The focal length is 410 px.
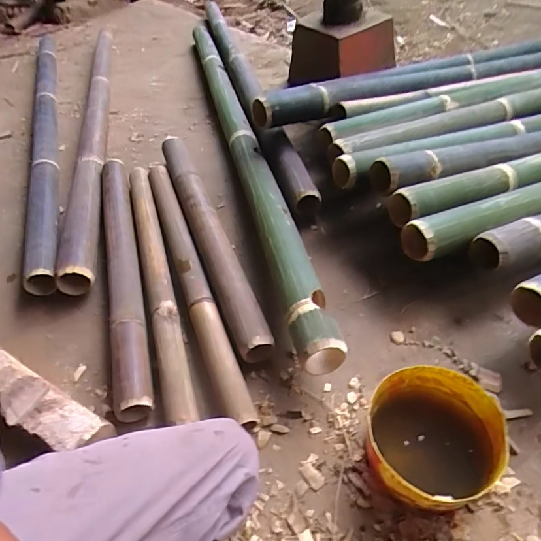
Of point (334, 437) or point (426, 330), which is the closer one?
point (334, 437)

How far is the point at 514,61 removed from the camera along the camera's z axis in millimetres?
1025

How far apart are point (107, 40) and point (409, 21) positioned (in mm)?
1282

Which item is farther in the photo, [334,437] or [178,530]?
[334,437]

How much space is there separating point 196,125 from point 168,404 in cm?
81.9

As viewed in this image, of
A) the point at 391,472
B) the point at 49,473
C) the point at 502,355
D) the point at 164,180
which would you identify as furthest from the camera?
the point at 164,180

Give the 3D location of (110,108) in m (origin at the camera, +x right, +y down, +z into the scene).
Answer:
(-0.539, -0.545, 1.368)

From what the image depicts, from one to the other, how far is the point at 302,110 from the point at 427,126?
244 mm

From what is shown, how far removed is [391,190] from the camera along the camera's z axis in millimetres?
655

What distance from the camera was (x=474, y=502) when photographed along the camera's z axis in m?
0.49

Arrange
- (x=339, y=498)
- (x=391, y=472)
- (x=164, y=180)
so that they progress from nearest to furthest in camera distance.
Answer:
(x=391, y=472) → (x=339, y=498) → (x=164, y=180)

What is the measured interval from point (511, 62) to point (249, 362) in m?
0.99

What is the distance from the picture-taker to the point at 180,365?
23.76 inches

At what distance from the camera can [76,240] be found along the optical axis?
80.1cm

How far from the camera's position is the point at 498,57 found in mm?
1034

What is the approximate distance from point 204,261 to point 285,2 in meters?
1.10

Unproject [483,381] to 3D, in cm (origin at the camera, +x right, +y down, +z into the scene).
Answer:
(30.1, 15.7, 57.6)

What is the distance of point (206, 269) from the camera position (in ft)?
2.39

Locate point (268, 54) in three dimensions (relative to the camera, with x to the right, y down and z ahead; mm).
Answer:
(-7, -647, 1220)

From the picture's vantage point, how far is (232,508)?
465 millimetres

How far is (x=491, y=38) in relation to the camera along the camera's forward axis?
1.33 m

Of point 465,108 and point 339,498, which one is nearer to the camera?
point 339,498

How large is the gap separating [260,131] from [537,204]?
20.36 inches
